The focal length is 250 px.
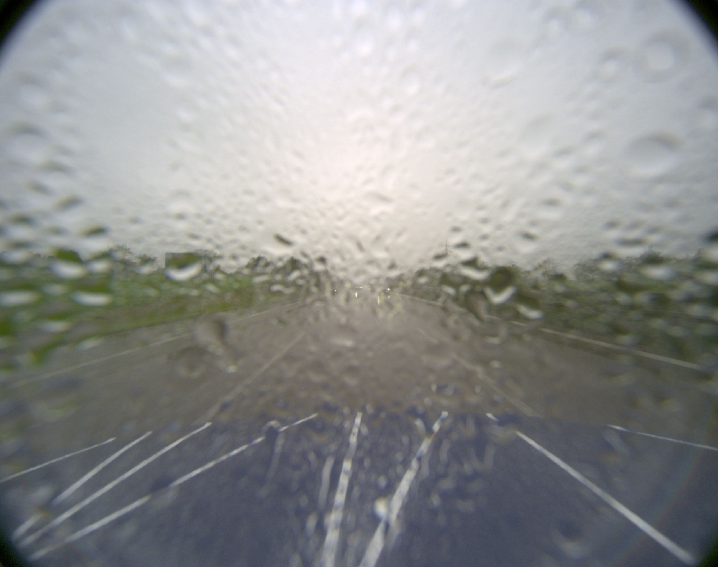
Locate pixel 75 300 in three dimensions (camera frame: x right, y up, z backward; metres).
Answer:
(-21.10, -1.03, -18.66)

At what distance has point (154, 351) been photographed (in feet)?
22.5

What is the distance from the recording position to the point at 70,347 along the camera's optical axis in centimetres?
766

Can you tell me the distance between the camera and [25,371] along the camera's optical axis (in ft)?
17.8

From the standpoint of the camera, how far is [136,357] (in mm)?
6181

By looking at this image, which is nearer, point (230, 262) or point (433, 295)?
point (230, 262)

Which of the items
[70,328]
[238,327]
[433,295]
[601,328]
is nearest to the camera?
[601,328]

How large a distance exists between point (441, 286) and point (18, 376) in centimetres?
2337

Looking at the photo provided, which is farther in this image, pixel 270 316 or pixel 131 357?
pixel 270 316

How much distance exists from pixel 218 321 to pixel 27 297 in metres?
20.8

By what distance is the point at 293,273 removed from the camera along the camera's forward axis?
52497 mm

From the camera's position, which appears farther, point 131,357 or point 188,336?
point 188,336

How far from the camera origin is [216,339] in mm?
8227

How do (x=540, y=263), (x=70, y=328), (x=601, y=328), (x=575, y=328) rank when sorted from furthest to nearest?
(x=540, y=263)
(x=70, y=328)
(x=575, y=328)
(x=601, y=328)

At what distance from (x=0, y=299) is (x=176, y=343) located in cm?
2291

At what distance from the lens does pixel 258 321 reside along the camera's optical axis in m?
12.1

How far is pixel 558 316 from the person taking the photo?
8616 millimetres

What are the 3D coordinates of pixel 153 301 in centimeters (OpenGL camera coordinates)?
(-1443, -103, -1757)

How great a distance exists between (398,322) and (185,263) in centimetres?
1603

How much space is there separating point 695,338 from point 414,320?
7.48 m

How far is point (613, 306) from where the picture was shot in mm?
7555

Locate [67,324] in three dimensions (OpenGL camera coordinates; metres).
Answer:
(-13.38, -1.74, -11.53)

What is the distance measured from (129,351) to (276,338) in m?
3.88
